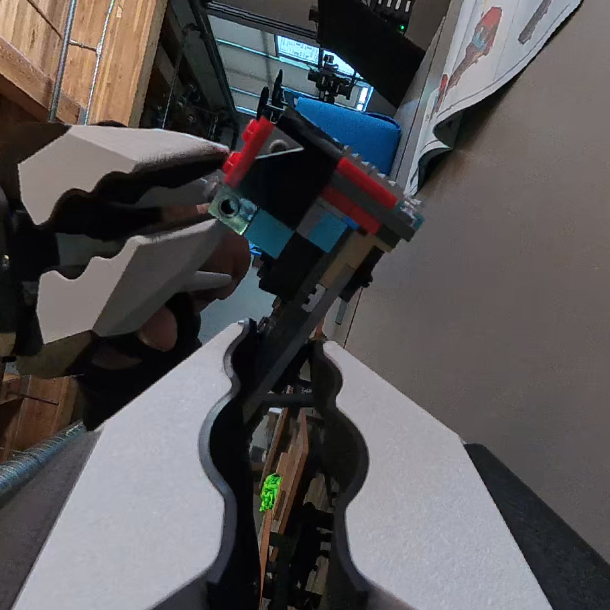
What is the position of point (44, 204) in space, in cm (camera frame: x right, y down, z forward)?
(-9.3, -3.4, 19.8)

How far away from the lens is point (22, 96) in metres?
4.114

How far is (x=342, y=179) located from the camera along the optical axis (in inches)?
4.99

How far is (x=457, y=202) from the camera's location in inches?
14.57

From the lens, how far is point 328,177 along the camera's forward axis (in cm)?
12.7

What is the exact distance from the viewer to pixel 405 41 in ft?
4.895

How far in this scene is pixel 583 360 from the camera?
0.504 feet

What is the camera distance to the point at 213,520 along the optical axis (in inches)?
2.93

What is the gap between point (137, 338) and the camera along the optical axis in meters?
0.204

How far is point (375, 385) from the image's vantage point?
0.109 m
